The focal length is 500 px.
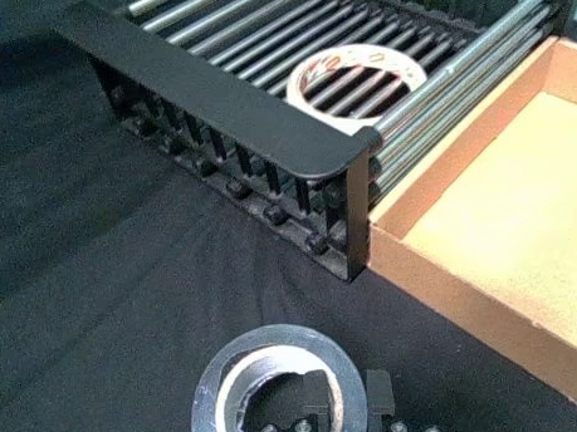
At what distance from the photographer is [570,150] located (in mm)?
296

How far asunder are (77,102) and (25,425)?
249 mm

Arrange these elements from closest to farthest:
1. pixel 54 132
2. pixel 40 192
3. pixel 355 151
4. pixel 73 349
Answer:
pixel 355 151, pixel 73 349, pixel 40 192, pixel 54 132

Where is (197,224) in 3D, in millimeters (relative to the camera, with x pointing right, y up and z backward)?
(-52, -5, -295)

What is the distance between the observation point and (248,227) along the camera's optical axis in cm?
28.9

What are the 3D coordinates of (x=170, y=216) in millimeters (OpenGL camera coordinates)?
(-70, -1, -303)

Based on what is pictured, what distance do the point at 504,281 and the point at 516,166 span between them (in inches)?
3.42

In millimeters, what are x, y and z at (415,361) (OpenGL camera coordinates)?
(59, -67, -222)

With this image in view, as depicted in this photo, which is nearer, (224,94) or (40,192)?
(224,94)

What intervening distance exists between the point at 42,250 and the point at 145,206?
62 mm

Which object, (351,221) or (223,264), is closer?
(351,221)

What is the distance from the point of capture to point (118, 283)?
0.900ft

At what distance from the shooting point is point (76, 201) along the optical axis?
0.321 meters

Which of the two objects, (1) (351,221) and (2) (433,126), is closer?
(1) (351,221)

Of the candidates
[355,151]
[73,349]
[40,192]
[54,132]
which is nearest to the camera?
[355,151]

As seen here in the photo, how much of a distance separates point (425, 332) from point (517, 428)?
57 millimetres

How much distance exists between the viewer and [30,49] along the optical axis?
45.7 cm

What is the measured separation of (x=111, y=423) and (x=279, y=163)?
139 millimetres

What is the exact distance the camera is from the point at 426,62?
35.3 centimetres

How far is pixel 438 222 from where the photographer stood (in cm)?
27.2

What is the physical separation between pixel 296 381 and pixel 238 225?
0.102 m

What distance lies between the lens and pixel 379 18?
40.0 centimetres

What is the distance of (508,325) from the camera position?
0.655ft
